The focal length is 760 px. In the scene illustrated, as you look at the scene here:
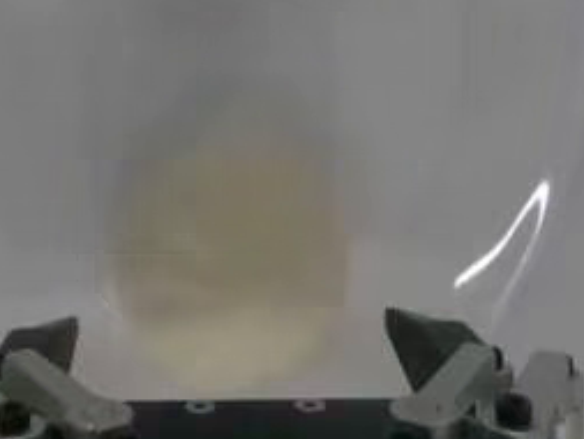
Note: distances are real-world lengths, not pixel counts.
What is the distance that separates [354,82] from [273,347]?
9.9cm

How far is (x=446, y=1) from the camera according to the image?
0.932 feet

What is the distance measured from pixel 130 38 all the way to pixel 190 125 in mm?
36

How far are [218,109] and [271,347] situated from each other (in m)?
0.086

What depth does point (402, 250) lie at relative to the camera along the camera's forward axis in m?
0.292

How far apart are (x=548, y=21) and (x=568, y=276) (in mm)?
104

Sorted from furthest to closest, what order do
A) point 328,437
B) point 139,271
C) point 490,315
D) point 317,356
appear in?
point 490,315 → point 317,356 → point 139,271 → point 328,437

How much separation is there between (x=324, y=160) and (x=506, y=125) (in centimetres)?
7.5

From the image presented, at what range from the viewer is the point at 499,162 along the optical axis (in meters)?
0.301

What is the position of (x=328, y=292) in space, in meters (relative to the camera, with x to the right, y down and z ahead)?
(0.012, 0.026, 0.282)

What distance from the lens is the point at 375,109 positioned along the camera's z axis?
28.0 centimetres

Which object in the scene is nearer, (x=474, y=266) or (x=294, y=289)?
(x=294, y=289)

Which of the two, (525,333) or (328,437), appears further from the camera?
(525,333)

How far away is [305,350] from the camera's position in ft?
0.921

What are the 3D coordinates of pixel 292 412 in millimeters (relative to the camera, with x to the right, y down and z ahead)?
(-1, 41, 167)

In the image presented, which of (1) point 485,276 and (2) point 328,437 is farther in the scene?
(1) point 485,276

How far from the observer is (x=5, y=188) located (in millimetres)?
233

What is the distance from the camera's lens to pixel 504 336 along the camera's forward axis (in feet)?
1.045

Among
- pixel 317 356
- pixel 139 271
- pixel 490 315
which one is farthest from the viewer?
pixel 490 315

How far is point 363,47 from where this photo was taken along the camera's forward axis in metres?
0.276

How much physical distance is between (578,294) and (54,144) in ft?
0.729

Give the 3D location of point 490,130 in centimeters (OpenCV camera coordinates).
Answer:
(7.4, -3.4, 29.7)

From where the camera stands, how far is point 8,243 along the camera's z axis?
9.25 inches
